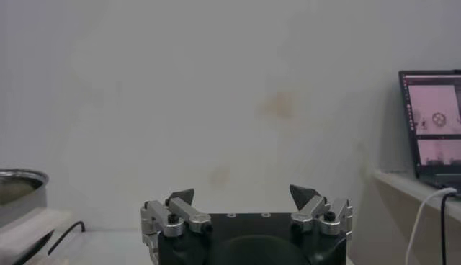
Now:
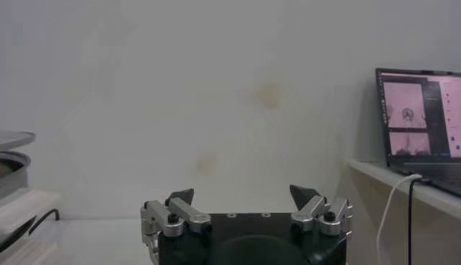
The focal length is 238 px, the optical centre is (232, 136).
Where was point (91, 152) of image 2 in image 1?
[111, 166]
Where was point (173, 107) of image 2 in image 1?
[186, 121]
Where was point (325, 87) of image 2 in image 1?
[343, 94]
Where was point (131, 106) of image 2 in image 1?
[147, 122]
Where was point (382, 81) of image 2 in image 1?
[406, 85]
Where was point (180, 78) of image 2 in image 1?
[193, 93]
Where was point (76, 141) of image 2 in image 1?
[98, 156]
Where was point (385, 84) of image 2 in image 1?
[411, 88]
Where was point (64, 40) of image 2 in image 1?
[85, 63]
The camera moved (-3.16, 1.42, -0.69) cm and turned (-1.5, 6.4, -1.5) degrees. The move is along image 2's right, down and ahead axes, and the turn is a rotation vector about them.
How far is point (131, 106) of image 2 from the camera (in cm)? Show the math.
Same point in image 1: (147, 122)
Lens distortion: small
Without the rotation = (147, 122) rotated by (1.5, -6.4, 1.5) degrees = (116, 112)
Disparity in x = 116 - 131 = -15 px
Pixels from centre = 116 - 232 = -116 px
Depth = (focal length * move right - pixels from centre * move ahead) / disparity = (238 * (-3.16) - (-116) * (-0.69)) / (-15) = (-752.08 - 80.04) / (-15) = -832.12 / (-15) = 55.5 cm
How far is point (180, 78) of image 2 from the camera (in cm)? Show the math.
Same point in image 1: (193, 93)
Lens distortion: small
Without the rotation = (193, 93) rotated by (1.5, -6.4, 1.5) degrees = (166, 84)
Disparity in x = 166 - 180 = -14 px
Pixels from centre = 166 - 232 = -66 px
Depth = (focal length * move right - pixels from centre * move ahead) / disparity = (238 * (-3.16) - (-66) * (-0.69)) / (-14) = (-752.08 - 45.54) / (-14) = -797.62 / (-14) = 57.0 cm
